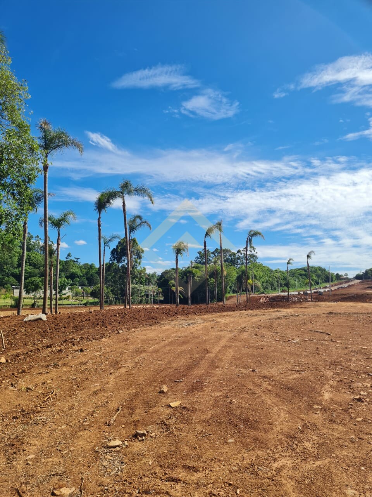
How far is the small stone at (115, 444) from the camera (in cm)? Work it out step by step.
Opposite edges: (106, 445), (122, 442)
Actual size ≈ 22.7 cm
Size in pixels = √((122 − 106)² + (445 − 442)²) = 16 px
Focal length ≈ 300 px
Distance from the camera = focal length × actual size / size in pixels = 300 × 22.7 / 16 = 425.6 cm
